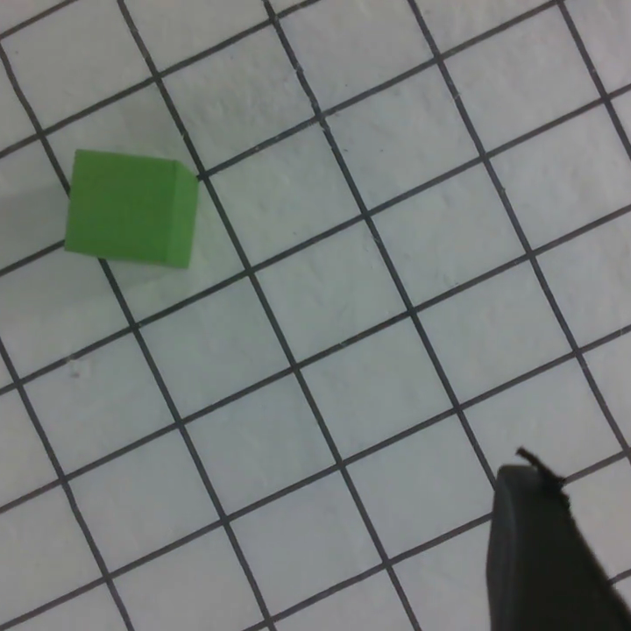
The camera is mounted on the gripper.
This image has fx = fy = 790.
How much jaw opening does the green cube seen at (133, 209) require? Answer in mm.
Around 44 mm
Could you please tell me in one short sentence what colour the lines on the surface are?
The lines on the surface are dark grey or black.
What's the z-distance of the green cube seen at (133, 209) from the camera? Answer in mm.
Around 262 mm
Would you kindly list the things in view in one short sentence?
There is a green cube on a light surface marked with lines, and a dark object at the lower right edge that may be part of the gripper.
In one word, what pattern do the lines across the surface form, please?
Grid
